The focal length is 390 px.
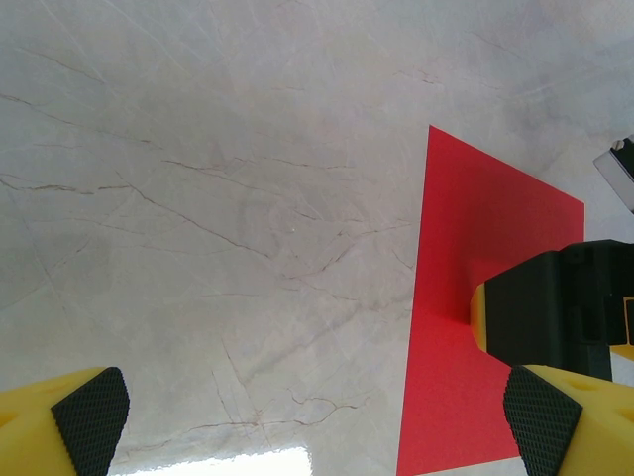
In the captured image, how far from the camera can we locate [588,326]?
6.40 inches

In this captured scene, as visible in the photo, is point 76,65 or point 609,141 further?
point 609,141

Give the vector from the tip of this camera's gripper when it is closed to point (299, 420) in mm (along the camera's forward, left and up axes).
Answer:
(74, 6, -43)

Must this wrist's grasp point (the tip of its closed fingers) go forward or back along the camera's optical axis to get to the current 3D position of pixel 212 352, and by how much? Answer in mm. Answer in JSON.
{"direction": "forward", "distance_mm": 56}

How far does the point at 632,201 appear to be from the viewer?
0.192 m

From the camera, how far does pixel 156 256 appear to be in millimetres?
140

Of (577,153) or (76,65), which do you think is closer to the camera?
(76,65)

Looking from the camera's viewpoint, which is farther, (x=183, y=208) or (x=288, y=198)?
(x=288, y=198)

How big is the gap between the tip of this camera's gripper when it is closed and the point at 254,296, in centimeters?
7.1

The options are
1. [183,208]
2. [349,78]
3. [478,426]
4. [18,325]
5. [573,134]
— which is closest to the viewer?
[18,325]

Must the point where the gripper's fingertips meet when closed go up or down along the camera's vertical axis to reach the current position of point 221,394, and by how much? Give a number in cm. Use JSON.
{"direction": "down", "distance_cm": 2.5}

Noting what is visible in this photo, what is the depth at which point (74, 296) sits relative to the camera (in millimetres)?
125

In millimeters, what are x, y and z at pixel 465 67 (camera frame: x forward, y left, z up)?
(243, -97, 108)

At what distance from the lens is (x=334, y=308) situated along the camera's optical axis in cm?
18.0

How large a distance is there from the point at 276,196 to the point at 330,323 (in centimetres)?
6.2

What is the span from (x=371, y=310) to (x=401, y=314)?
0.020m

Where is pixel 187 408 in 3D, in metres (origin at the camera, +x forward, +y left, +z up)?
(0.143, 0.046, -0.062)

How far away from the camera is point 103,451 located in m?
0.085

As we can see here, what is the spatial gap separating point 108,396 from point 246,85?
0.126 meters

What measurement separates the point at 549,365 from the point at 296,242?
0.400ft

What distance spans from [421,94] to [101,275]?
0.610 ft

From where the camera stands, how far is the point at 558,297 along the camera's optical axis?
170 millimetres

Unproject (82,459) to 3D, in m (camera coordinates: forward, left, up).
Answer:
(0.077, 0.046, -0.044)

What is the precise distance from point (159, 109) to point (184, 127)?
0.034 ft

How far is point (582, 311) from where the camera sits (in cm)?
16.4

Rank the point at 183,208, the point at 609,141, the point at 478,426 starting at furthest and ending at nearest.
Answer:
the point at 609,141
the point at 478,426
the point at 183,208

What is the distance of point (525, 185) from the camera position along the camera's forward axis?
27.3 centimetres
